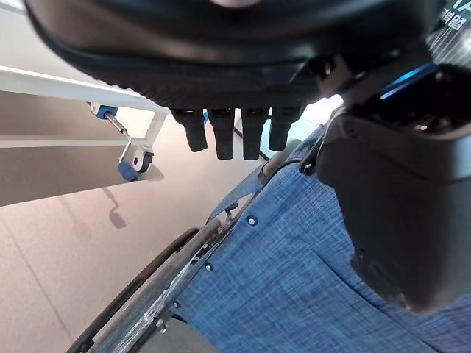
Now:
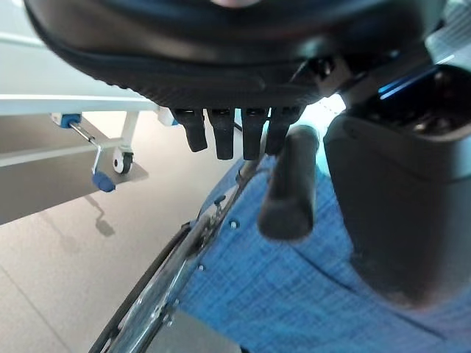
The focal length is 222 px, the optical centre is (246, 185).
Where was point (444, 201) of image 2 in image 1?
on the gripper
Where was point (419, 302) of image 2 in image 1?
on the gripper
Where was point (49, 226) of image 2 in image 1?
[65, 210]
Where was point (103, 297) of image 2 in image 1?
[107, 286]
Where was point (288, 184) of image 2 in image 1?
moved
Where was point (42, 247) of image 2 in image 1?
[56, 229]
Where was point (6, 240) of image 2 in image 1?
[24, 217]
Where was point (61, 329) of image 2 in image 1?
[62, 311]
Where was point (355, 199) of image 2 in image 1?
on the gripper
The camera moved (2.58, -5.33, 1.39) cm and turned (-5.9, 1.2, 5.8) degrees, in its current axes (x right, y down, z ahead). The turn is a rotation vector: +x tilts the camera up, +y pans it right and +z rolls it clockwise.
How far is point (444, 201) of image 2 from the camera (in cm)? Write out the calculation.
In image 1: it moves with the camera, so can't triangulate
Depth ≈ 4.7 cm
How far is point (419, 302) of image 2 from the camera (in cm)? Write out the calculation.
In image 1: it moves with the camera, so can't triangulate
Depth ≈ 7.6 cm
